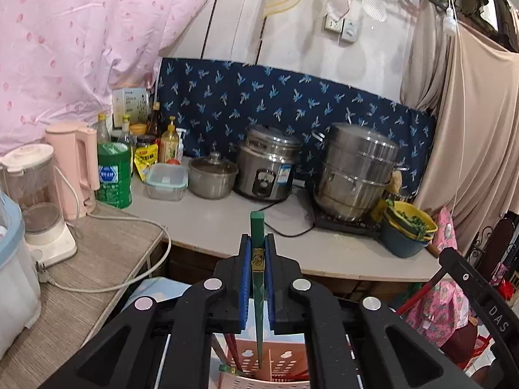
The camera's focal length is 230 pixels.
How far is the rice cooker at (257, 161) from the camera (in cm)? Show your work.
True span ≈ 22.4 cm
Endpoints: (237, 157), (294, 170)
Apparent span = √((294 - 237)² + (170 - 157)²) = 58 px
Depth = focal length · true span / apparent span = 230 · 22.4 / 58 = 88.8 cm
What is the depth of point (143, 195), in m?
0.73
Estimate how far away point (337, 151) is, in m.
0.73
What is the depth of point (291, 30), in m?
0.96
